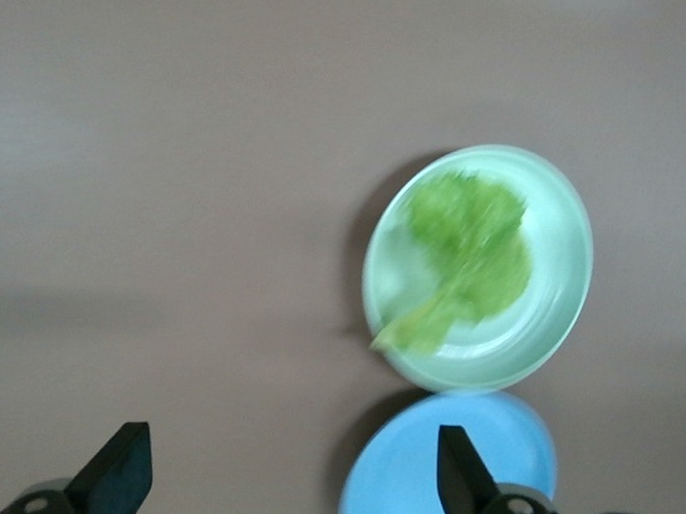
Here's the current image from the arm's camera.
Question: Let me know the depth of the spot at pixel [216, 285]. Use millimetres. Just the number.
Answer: 366

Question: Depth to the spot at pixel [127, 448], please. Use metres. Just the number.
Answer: 0.130

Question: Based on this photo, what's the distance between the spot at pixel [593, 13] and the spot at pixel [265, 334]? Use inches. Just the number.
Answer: 14.7

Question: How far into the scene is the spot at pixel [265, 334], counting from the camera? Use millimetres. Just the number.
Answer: 381

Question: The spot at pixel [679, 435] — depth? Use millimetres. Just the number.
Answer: 501

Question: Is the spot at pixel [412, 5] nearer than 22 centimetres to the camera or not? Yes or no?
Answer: No

